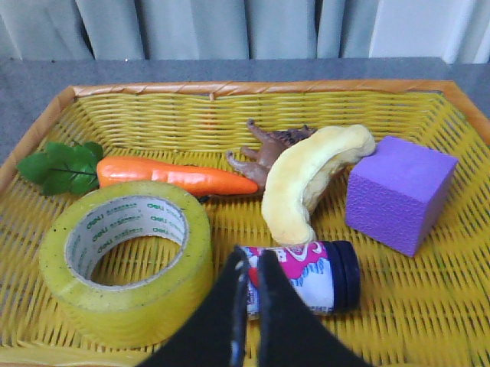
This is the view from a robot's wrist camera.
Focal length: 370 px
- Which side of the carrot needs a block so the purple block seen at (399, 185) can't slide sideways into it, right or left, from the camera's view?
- Right.
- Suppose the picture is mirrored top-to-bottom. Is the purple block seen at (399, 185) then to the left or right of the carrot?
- Right.
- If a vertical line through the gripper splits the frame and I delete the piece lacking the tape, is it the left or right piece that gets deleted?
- Right.
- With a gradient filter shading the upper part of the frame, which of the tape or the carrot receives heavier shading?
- The carrot.
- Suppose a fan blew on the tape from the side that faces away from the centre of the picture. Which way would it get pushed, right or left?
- Right.
